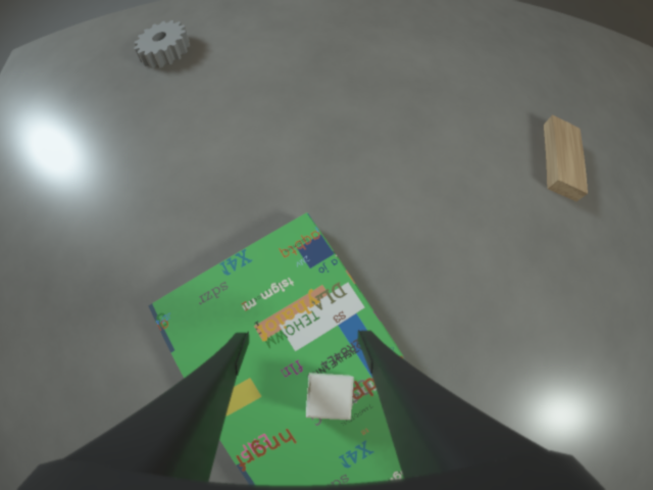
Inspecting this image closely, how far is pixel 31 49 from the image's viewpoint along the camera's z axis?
309 mm

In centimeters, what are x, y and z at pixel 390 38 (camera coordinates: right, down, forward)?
(6.7, -20.8, 31.6)

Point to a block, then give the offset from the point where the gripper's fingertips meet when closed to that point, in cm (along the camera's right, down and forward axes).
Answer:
(330, 396), offset (1.3, 3.5, 0.9)

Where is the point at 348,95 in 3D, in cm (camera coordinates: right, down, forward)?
(2.0, -12.7, 28.7)

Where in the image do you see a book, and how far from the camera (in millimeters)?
(287,345), 204 millimeters

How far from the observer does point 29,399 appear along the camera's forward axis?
7.48 inches

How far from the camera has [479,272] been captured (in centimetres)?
24.3

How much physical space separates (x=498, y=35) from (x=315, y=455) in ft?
1.469

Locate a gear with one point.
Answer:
(163, 48)

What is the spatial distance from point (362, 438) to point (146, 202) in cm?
22.3

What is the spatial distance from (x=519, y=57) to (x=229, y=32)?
31.8cm

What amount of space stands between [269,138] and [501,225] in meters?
0.193

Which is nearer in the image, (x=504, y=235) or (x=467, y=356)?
(x=467, y=356)

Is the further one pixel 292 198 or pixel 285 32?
pixel 285 32

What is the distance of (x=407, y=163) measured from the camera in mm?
268

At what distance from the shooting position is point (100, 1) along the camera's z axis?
4.169 ft

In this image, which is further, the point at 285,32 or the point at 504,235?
the point at 285,32

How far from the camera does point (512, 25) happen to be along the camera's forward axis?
0.348 m

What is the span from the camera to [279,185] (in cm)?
25.6

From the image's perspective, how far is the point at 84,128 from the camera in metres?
0.267
